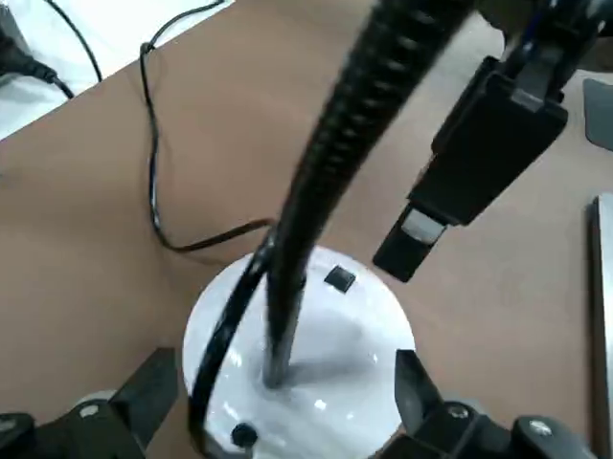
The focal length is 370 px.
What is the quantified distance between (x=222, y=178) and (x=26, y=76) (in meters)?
0.23

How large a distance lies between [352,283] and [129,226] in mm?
164

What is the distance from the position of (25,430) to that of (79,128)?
295 millimetres

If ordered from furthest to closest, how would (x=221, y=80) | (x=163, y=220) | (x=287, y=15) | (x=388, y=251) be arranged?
(x=287, y=15) > (x=221, y=80) > (x=163, y=220) > (x=388, y=251)

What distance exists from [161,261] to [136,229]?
35 mm

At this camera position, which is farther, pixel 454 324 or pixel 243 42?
pixel 243 42

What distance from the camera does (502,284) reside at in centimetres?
28.1

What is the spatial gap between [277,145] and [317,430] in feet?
0.78

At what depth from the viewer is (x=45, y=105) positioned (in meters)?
0.34

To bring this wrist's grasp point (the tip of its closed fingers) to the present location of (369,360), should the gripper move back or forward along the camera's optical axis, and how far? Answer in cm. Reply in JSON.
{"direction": "forward", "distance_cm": 6.9}

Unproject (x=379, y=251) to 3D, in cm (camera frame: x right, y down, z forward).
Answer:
(3.2, 0.7, 16.7)

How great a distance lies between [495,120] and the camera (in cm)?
9.7

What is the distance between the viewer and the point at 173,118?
342 millimetres

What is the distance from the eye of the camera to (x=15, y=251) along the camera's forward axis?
24.3cm

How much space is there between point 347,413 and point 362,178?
0.645 ft

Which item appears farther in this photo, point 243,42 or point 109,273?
point 243,42

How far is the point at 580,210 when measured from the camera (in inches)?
13.49

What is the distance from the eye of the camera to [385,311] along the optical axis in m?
0.25

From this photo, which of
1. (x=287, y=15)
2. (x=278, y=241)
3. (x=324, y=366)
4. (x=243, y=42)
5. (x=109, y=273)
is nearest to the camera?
(x=278, y=241)

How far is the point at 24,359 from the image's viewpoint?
20.5cm

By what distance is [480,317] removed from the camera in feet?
0.86

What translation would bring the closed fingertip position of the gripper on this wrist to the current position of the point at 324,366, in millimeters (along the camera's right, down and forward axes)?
(18, 27, 63)

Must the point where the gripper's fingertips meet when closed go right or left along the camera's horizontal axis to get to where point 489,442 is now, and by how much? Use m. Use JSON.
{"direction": "right", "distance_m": 0.053}

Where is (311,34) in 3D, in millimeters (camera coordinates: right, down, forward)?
(5, -258, 475)

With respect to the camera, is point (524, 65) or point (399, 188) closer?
point (524, 65)

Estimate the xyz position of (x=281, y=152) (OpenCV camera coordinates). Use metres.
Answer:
(-0.024, -0.074, 0.335)

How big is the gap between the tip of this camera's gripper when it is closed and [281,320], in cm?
4.2
